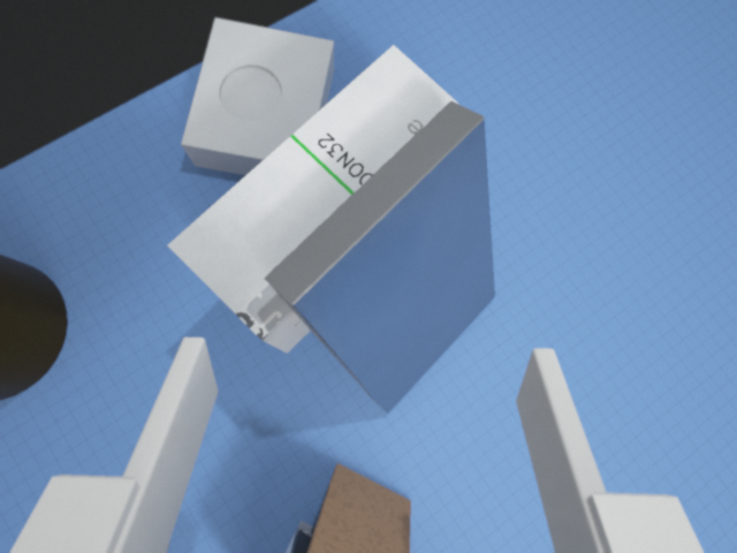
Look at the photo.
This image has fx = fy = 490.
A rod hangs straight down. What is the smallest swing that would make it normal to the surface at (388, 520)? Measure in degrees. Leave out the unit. 68
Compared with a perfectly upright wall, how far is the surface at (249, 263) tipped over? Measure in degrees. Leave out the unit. 90
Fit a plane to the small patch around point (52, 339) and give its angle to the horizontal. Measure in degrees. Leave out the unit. 90
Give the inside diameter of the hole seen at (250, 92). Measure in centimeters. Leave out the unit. 3.7
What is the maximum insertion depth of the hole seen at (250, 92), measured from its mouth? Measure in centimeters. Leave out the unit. 0.3
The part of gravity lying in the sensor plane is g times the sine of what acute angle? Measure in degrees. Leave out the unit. 12
